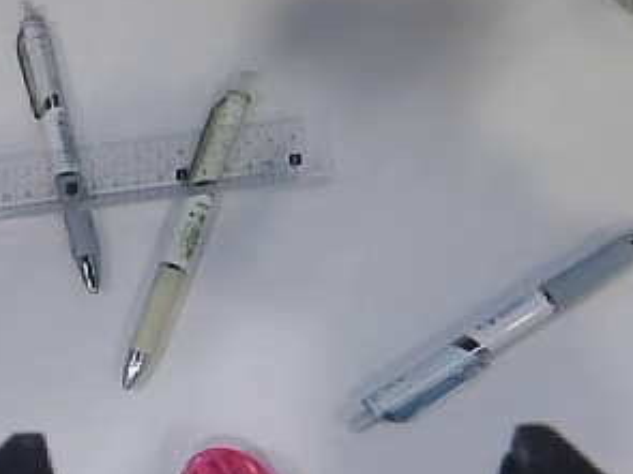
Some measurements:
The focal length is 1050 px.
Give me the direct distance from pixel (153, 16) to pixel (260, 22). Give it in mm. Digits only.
52
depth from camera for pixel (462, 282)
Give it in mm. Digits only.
434
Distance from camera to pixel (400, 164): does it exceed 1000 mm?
No
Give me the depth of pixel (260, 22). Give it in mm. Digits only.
483
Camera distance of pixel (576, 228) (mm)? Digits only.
434
